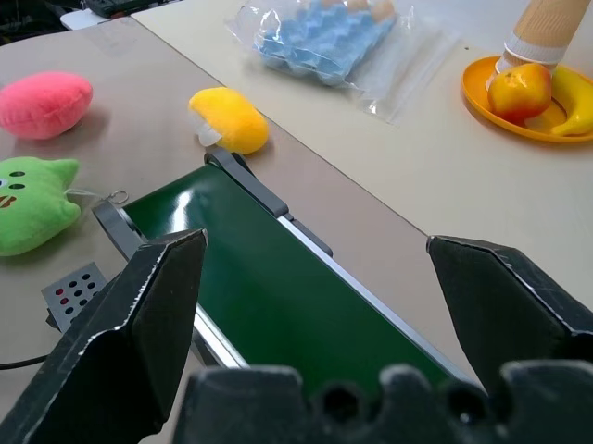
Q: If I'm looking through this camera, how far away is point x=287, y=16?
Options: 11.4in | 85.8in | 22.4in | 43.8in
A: 22.4in
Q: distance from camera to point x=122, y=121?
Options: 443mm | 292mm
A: 443mm
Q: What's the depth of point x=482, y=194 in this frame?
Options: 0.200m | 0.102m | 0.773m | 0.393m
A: 0.393m
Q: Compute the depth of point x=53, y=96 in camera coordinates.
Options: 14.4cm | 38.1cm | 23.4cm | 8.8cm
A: 38.1cm
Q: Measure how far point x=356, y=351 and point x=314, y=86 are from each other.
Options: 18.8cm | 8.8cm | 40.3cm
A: 40.3cm
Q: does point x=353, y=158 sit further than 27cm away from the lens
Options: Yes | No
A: Yes
